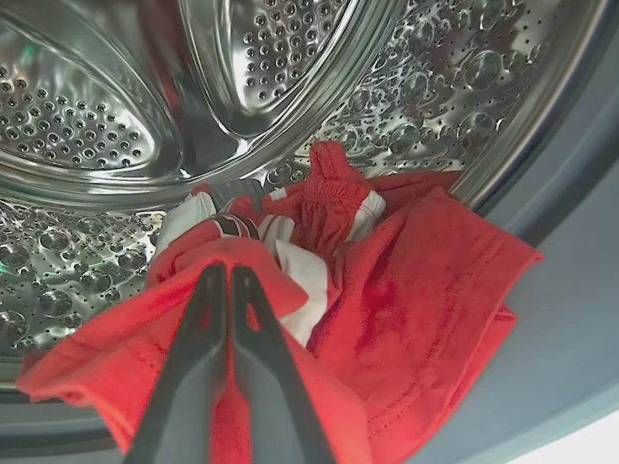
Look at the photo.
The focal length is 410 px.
Give me the range from the camera to pixel (195, 77). Give it in cm. Roughly is fine. Number only.
Answer: 34
Give me the difference in range between pixel (208, 113) and pixel (593, 297), the first being farther. Give it in cm. Roughly is fine. Number only.
Answer: 24
Tell me the distance from the viewpoint to pixel (230, 178). Give it in cm. Roughly is fine. Number only.
Answer: 42
For the log: distance between pixel (593, 297) and pixel (173, 42)? Give it in cm. Roughly is fine. Number only.
Answer: 31
